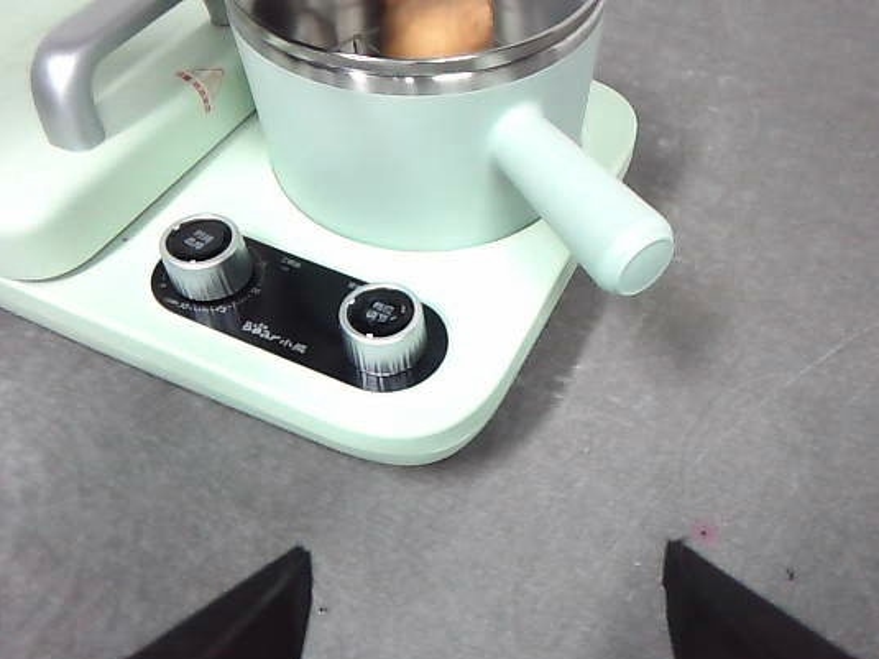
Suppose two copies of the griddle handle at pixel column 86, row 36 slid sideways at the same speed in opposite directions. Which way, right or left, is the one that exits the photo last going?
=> Right.
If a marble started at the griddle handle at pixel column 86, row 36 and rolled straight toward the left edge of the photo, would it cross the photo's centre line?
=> No.
